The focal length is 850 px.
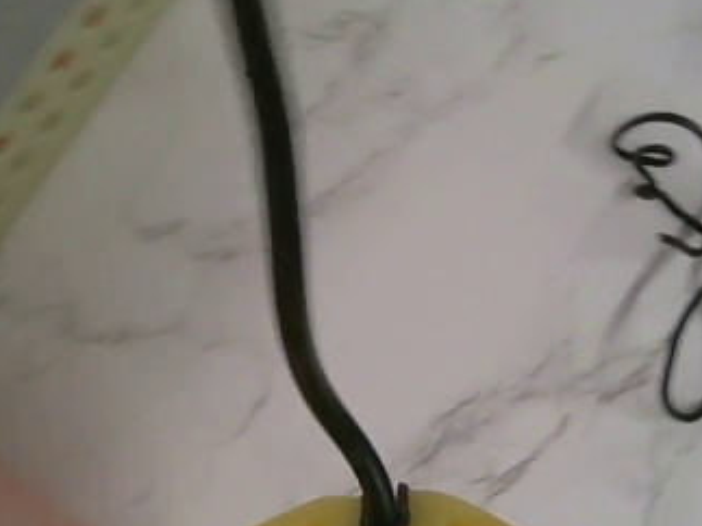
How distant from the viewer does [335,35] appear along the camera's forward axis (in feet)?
0.895

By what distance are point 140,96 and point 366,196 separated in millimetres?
79

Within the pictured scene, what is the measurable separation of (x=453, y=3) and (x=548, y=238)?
0.082 m

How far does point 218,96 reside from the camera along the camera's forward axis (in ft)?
0.887

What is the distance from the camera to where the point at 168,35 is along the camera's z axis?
10.85 inches

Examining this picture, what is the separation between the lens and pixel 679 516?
0.776 feet

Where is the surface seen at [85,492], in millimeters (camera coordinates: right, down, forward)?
(-77, 67, 246)

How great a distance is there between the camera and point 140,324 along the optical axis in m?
0.256

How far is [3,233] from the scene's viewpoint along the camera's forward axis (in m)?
0.262

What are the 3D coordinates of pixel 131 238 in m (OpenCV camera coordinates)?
(-0.067, -0.008, 0.262)

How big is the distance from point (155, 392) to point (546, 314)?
11.8cm

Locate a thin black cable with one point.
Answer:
[264,135]

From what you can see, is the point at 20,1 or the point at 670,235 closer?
the point at 20,1

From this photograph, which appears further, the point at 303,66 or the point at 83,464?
the point at 303,66

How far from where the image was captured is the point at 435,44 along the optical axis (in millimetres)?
271

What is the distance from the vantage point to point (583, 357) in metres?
0.247

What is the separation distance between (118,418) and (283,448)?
50 millimetres

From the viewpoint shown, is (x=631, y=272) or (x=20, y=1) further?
(x=631, y=272)
